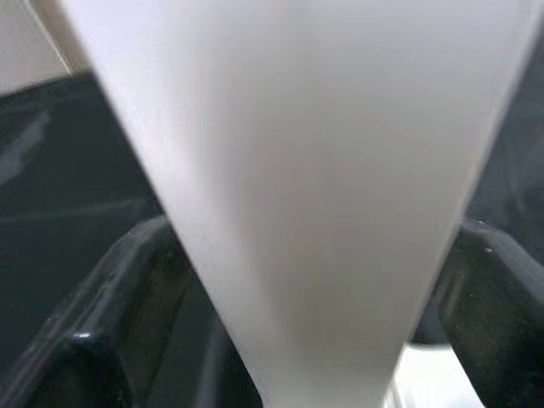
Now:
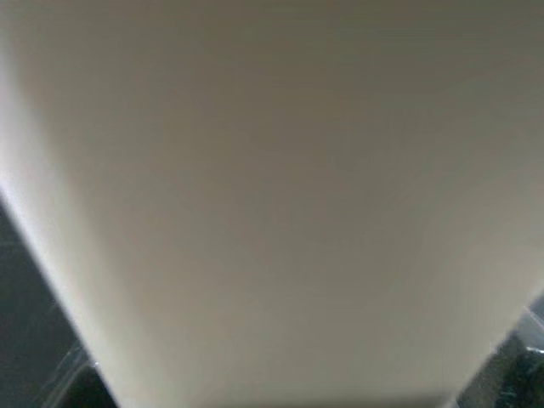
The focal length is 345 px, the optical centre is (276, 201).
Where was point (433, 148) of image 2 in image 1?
out of view
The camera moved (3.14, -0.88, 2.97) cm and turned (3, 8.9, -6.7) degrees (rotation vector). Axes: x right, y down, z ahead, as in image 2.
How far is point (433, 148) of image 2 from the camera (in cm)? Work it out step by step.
Match in image 1: out of view, so can't triangulate
Estimated depth ~ 4.1 cm
